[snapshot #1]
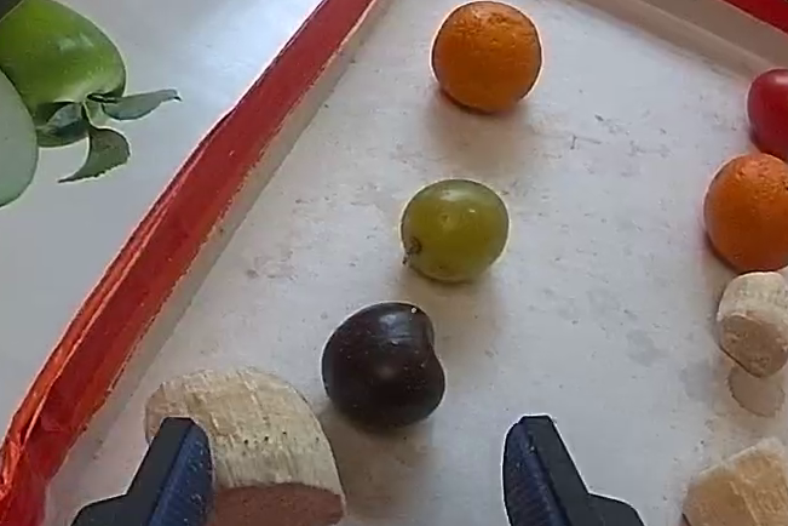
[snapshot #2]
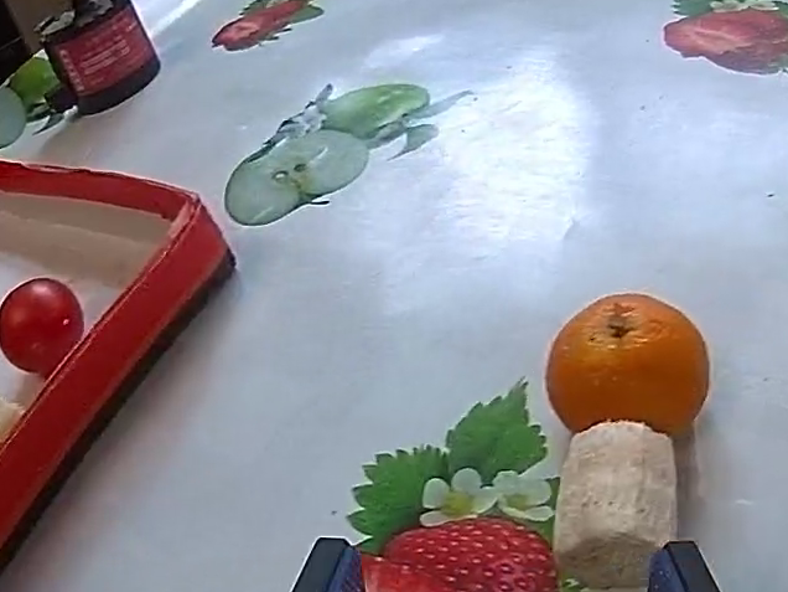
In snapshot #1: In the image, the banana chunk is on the left.
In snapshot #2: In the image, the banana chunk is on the right.
